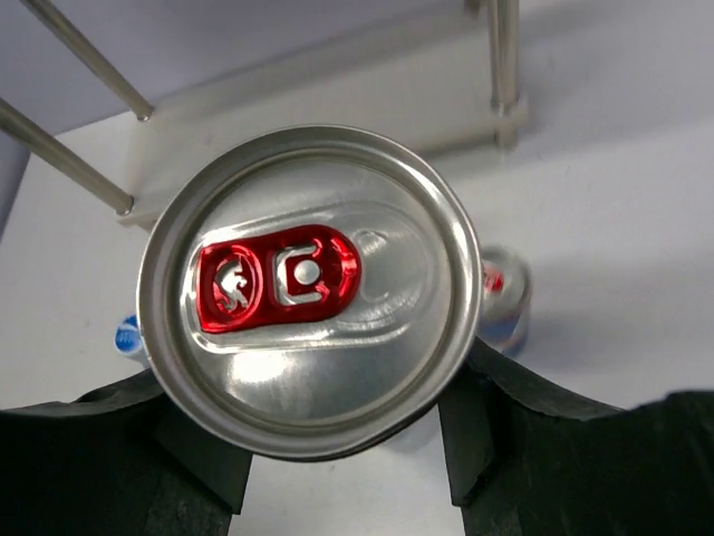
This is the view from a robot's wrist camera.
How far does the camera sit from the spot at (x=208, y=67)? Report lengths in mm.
Around 681mm.
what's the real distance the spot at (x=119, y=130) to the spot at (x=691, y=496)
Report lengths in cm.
Around 82cm.
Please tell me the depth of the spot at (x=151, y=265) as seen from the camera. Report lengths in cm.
Around 8cm.
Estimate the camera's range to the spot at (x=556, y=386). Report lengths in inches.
Around 3in.
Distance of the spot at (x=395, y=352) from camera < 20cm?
Yes.
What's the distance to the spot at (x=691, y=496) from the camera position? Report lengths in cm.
Around 3cm.
